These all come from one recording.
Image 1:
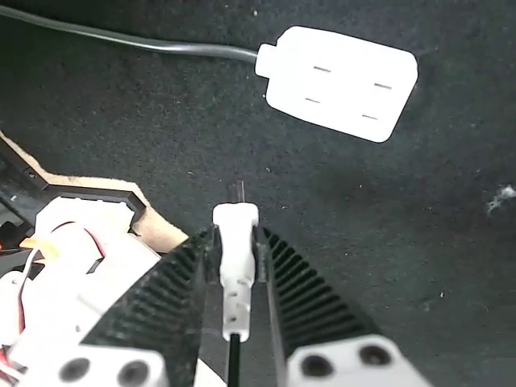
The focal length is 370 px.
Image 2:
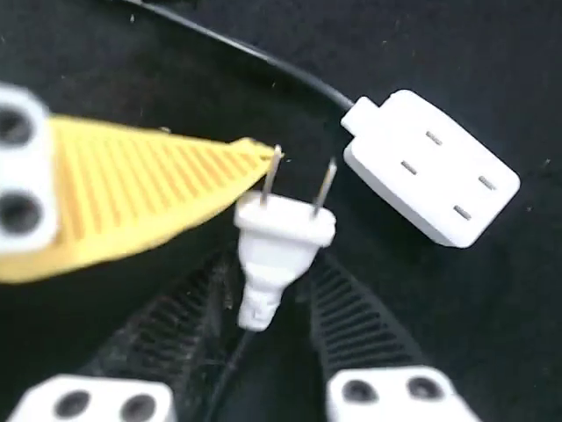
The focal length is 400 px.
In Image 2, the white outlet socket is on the right.
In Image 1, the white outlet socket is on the right.
